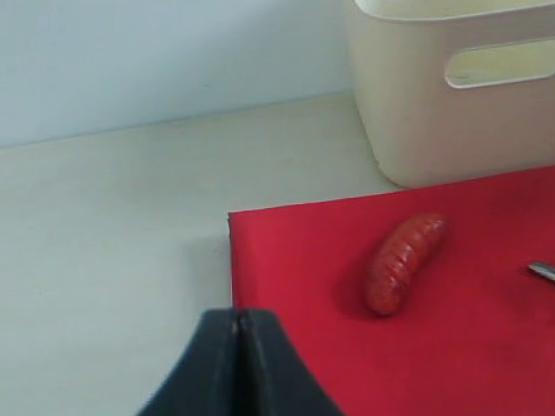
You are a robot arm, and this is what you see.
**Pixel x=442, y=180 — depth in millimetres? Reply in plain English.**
Pixel x=442, y=180 is at a depth of 518 mm.

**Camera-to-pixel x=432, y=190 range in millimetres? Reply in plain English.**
The distance between the lens and pixel x=432, y=190 is 504 mm.

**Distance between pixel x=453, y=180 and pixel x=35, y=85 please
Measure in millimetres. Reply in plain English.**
Pixel x=35, y=85 lies at a distance from pixel x=453, y=180 of about 466 mm.

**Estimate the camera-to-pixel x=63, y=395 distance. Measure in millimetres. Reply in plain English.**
Relative to the camera, pixel x=63, y=395 sits at a depth of 390 mm.

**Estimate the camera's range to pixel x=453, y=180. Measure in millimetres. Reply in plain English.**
Pixel x=453, y=180 lies at roughly 518 mm from the camera.

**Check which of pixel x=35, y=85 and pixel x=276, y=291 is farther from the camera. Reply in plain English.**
Between pixel x=35, y=85 and pixel x=276, y=291, the object deeper in the scene is pixel x=35, y=85.

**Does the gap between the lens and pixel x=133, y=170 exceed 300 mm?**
yes

